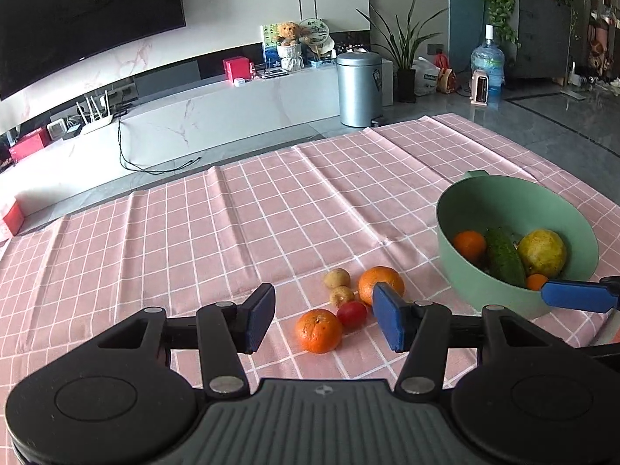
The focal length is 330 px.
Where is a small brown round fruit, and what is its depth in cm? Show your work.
Location: (337, 278)
Edges: (323, 280), (349, 276)
Span in the image = √((349 − 323)² + (280 − 276)²) = 26 px
True span ≈ 2.9 cm
Depth = focal length × true span ÷ span in the image = 330 × 2.9 ÷ 26 = 36.8 cm
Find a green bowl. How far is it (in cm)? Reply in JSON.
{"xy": [483, 201], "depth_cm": 38.9}
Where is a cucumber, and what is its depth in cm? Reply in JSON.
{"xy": [507, 268], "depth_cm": 28.9}
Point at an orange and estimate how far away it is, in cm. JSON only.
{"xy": [317, 329], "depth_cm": 28.0}
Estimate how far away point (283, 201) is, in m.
0.510
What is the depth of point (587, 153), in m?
1.465
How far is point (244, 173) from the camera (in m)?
0.595
